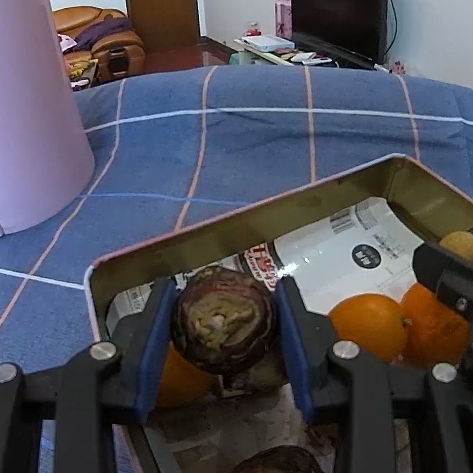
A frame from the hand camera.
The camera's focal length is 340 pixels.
The dark brown mottled fruit at (x=223, y=326) measures three centimetres across.
